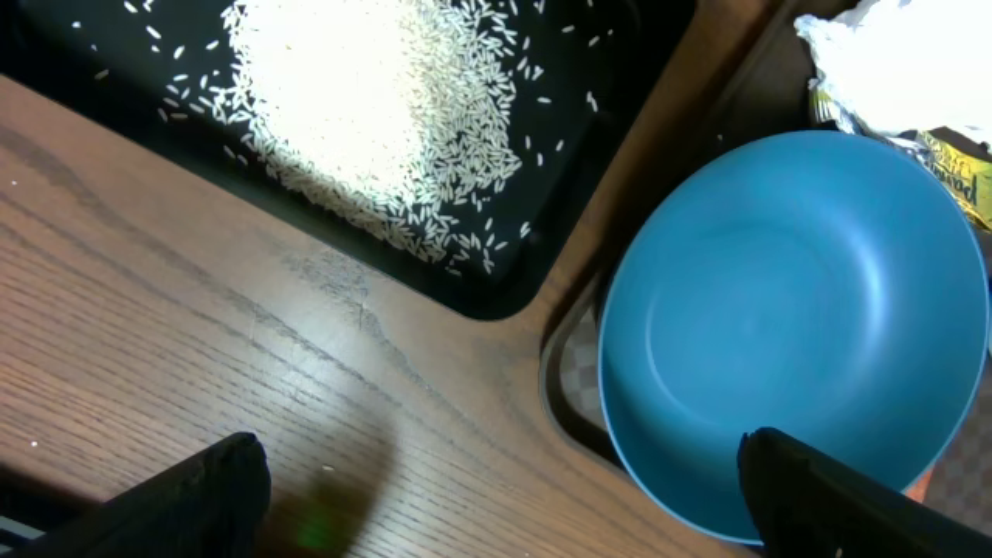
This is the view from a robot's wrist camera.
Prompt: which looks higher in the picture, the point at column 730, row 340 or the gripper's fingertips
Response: In the picture, the point at column 730, row 340 appears higher than the gripper's fingertips.

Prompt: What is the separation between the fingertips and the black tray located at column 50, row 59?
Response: I'd put it at 27.0 centimetres.

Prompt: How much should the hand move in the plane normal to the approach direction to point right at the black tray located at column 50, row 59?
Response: It's 19.9 centimetres left and 6.3 centimetres up in the gripper's frame.

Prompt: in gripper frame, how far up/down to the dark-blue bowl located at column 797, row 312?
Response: Go 6.9 centimetres down.

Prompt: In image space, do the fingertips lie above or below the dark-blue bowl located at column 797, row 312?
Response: In the picture, the fingertips are below the dark-blue bowl located at column 797, row 312.

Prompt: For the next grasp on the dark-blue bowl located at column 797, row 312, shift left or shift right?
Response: Right, no doubt.

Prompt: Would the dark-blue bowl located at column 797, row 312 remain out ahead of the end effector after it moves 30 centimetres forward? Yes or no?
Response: no

